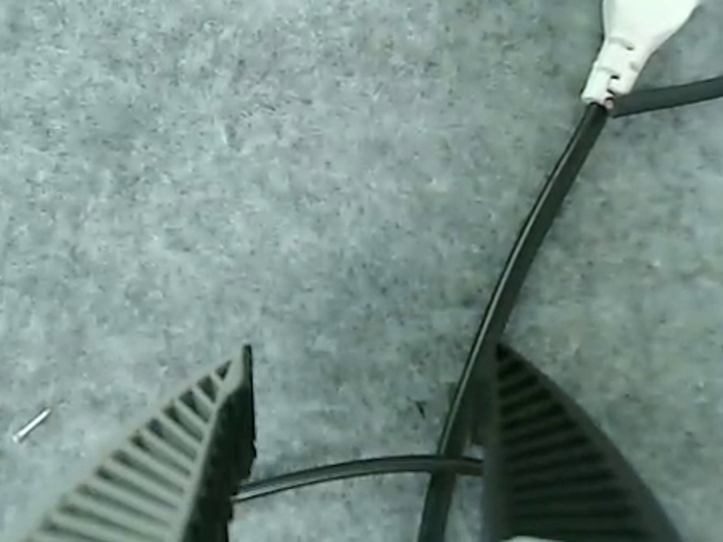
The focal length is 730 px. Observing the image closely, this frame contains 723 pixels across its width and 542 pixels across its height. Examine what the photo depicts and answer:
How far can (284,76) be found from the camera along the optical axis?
6.79 inches

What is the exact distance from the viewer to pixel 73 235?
0.542ft

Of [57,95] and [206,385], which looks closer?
[206,385]

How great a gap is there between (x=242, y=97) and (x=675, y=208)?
0.106 metres

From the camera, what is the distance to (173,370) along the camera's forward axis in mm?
164

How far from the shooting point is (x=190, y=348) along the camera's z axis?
16.5cm

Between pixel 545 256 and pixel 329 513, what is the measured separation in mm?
77

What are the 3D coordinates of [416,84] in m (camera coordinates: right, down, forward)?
(0.013, -0.045, 0.175)

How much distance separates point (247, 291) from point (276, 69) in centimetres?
5.4

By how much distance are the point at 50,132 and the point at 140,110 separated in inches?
0.85

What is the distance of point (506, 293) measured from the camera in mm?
169

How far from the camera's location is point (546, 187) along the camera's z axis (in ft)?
0.563

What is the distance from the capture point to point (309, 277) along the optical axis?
0.169m

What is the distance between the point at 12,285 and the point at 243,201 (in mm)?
56

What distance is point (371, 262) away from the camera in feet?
0.558

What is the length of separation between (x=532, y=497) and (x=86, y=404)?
10.9 cm

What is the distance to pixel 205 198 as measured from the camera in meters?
0.168

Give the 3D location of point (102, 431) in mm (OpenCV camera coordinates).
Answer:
(-58, 36, 162)

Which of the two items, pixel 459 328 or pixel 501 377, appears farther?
pixel 459 328

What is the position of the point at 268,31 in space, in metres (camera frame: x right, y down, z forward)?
(-0.023, -0.058, 0.173)
